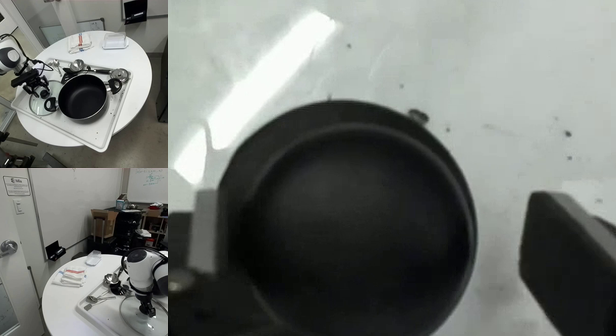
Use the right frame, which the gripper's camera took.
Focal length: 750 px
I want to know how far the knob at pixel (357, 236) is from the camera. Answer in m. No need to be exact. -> about 0.17 m
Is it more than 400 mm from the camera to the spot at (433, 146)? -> no
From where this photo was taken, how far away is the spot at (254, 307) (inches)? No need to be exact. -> about 5 in
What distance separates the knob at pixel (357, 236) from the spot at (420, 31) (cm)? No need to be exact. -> about 7 cm
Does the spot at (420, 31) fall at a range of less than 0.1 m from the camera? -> no
